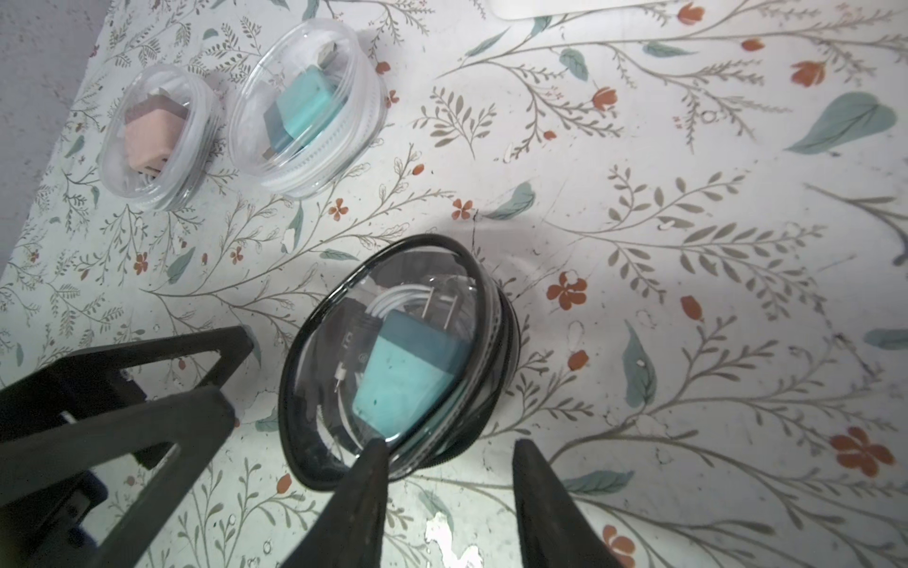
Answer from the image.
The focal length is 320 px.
would 500 mm of forward travel leave the gripper short of the pale pink adapter @ (151, 134)
Reply YES or NO.
=> NO
How far away along the pointing direction is the teal adapter @ (305, 108) from the gripper fingertips? Answer in a sentence.
=> Along the tool axis, the teal adapter @ (305, 108) sits beyond the tool tip by 138 mm.
Tell me the horizontal and vertical moves to align the end effector with the pale pink adapter @ (151, 134). Answer in a sentence.
=> In the plane at right angles to the fingers, the tool must move to align with the pale pink adapter @ (151, 134) by 229 mm left and 72 mm up.
Which way should the end effector shift to line up with the teal adapter @ (305, 108), left or right? Answer in a sentence.
=> The teal adapter @ (305, 108) lies to the gripper's left.
